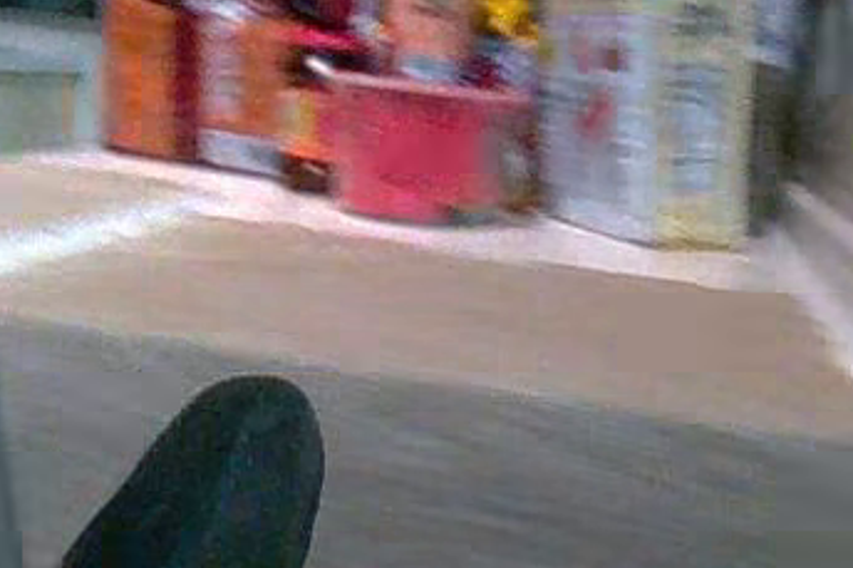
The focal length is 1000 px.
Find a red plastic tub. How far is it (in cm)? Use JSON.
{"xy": [397, 164], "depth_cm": 57.3}
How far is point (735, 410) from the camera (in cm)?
29.8
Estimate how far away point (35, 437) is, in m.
0.329
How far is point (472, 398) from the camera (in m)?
0.302
